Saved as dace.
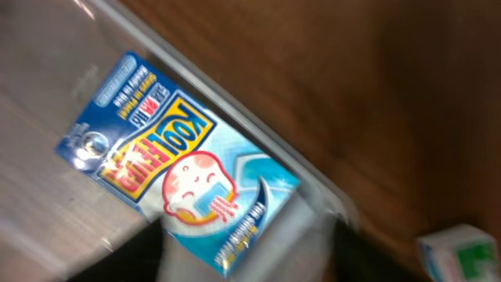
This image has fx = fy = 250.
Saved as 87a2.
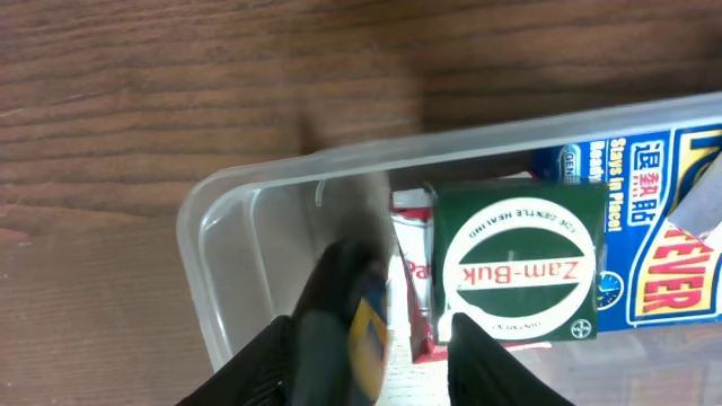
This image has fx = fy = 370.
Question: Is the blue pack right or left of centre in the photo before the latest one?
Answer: Left

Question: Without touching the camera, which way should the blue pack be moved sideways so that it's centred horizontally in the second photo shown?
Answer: Left

